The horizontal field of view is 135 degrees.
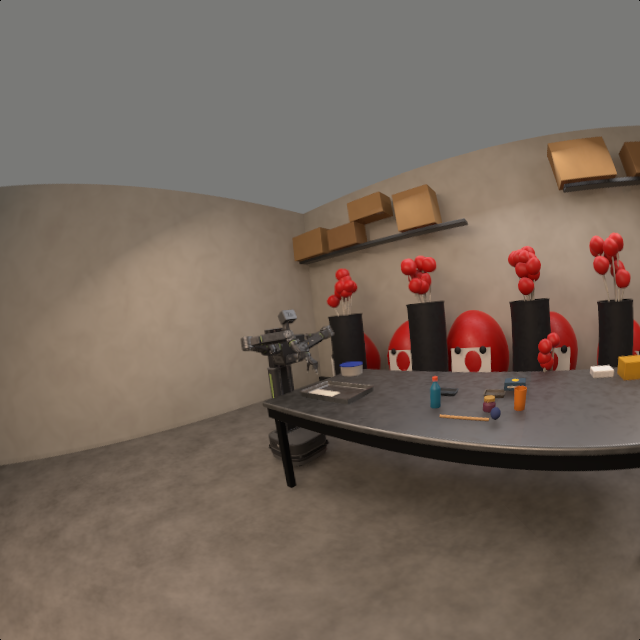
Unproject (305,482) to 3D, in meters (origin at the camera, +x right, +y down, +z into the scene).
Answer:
(-0.115, 1.284, 1.887)

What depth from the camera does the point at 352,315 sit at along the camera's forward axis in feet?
10.970

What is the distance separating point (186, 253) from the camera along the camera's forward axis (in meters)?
3.448

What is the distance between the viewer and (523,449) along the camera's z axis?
0.732 metres

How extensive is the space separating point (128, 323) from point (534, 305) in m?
4.480

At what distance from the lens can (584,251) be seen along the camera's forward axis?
2.106 metres

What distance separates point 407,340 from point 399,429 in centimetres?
235.9

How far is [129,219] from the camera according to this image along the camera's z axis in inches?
110.65

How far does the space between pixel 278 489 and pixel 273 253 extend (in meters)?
3.772

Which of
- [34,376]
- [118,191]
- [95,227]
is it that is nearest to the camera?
[34,376]

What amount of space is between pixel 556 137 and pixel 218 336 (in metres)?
5.563

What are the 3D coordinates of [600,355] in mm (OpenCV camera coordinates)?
(2609, 330, 1548)

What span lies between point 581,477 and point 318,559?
182.9 centimetres

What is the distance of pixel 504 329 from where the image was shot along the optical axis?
297.3 centimetres

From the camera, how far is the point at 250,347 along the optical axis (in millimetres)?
1803

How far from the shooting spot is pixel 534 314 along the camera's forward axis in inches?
78.98

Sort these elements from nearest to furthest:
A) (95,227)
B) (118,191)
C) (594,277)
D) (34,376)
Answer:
(34,376) → (594,277) → (95,227) → (118,191)

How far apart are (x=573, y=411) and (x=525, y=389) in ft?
0.942

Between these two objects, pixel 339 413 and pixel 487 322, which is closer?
pixel 339 413

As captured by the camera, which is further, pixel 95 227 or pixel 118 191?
pixel 118 191

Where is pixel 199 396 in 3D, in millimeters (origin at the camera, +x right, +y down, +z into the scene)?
(-1691, 1073, 3463)

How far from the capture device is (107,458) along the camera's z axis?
2081mm

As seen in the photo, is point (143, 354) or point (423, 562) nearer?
point (423, 562)
